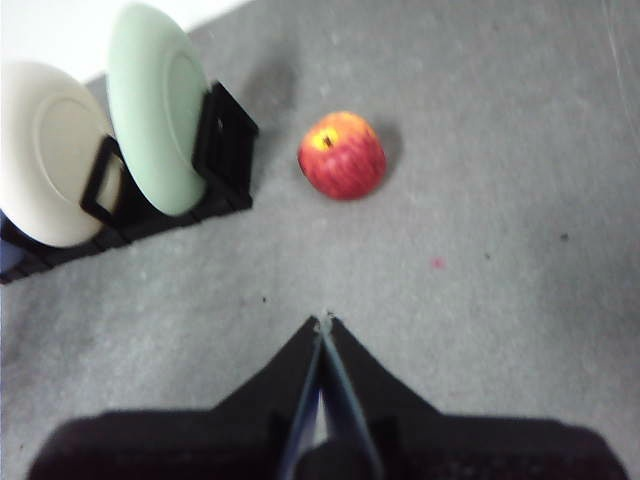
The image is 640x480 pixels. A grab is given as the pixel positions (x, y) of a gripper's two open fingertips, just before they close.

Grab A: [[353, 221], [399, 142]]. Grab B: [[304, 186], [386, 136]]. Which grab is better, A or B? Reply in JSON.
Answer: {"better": "B", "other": "slips"}

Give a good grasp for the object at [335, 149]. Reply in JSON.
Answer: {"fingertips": [[303, 190], [386, 131]]}

